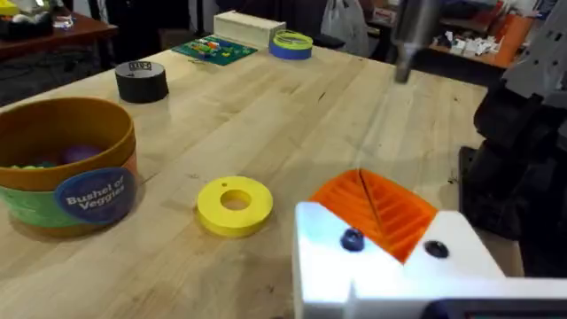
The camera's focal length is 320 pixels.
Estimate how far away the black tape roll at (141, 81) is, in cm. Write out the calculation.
Physical size ~ 8.3 cm
Edge pixels: (117, 85), (165, 78)
Size in pixels = sqrt((165 - 117)**2 + (85 - 78)**2) = 49 px
Distance from the camera = focal length * physical size / size in pixels = 320 * 8.3 / 49 = 54.2 cm
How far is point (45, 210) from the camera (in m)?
0.297
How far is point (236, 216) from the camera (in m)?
0.363
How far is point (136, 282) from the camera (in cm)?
30.5
